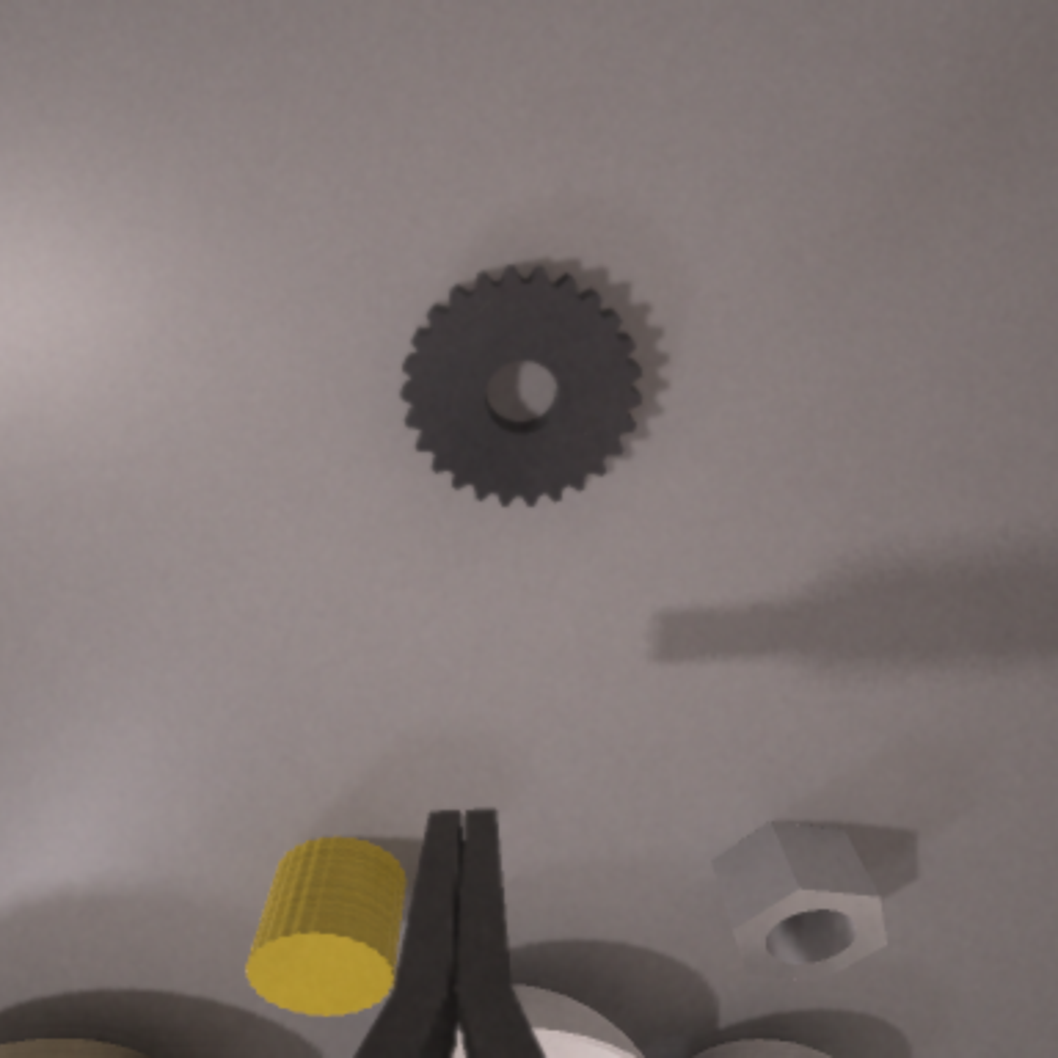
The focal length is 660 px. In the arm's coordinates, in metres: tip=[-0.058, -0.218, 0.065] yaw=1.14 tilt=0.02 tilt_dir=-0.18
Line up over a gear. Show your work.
Gear: pixel (505, 337)
Spot straight below the gripper: (474, 645)
Offset right in the image: about 0.010 m
Offset up in the image: about 0.072 m
Image right, in the arm's axes = (cos(yaw), sin(yaw)) = (cos(1.14), sin(1.14)) = (0.418, 0.909)
Image up, in the arm's axes = (-sin(yaw), cos(yaw)) = (-0.909, 0.418)
Move = offset right * image right + offset up * image up = 0.010 * (0.418, 0.909) + 0.072 * (-0.909, 0.418) = (-0.061, 0.039) m
Goal = tip + move = (-0.058, -0.218) + (-0.061, 0.039) = (-0.119, -0.179) m
Distance to move = sqrt((-0.061)^2 + 0.039^2) = 0.072 m
Lined up to begin with (within 0.02 m)? 0.072 >= 0.02, so no
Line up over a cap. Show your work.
Cap: pixel (329, 929)
Spot straight below the gripper: (474, 645)
Offset right in the image: about -0.040 m
Offset up in the image: about -0.064 m
Image right, in the arm's axes = (cos(yaw), sin(yaw)) = (cos(1.14), sin(1.14)) = (0.418, 0.909)
Image up, in the arm's axes = (-sin(yaw), cos(yaw)) = (-0.909, 0.418)
Move = offset right * image right + offset up * image up = -0.040 * (0.418, 0.909) + (-0.064) * (-0.909, 0.418) = (0.041, -0.063) m
Goal = tip + move = (-0.058, -0.218) + (0.041, -0.063) = (-0.017, -0.281) m
Distance to move = sqrt(0.041^2 + (-0.063)^2) = 0.075 m
Lined up to begin with (within 0.02 m)? 0.075 >= 0.02, so no
